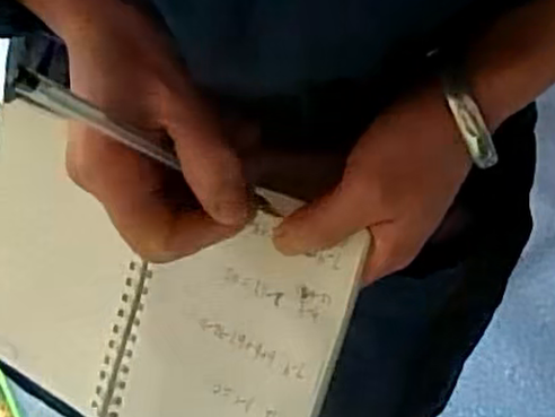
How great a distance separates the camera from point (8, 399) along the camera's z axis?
1.19 meters

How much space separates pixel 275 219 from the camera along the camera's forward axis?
359mm

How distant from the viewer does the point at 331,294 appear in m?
0.35

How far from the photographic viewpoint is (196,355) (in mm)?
379

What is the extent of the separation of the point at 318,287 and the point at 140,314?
9.7 centimetres

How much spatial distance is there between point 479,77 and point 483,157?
34mm

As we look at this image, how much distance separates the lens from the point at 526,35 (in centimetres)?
31.4

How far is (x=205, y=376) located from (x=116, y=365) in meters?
0.05

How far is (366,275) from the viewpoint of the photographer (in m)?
0.34

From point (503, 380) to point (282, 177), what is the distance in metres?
1.03

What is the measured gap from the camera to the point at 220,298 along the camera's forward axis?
14.71 inches

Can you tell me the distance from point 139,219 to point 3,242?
0.484 ft

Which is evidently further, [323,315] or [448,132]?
[323,315]

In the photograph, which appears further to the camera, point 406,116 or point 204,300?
point 204,300

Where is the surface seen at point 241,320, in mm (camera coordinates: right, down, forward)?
(-17, 53, 369)

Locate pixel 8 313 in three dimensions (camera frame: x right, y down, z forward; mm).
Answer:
(-147, 57, 433)

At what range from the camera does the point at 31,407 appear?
1.22 m

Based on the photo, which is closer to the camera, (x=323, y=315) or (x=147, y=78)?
(x=147, y=78)

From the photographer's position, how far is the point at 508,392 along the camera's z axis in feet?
4.13

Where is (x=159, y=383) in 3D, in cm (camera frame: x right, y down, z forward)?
(-5.8, 8.6, 38.8)

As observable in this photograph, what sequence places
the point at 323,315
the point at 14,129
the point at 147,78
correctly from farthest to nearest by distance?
the point at 14,129, the point at 323,315, the point at 147,78

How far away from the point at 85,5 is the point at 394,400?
0.40 m

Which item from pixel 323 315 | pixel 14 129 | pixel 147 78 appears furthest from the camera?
pixel 14 129
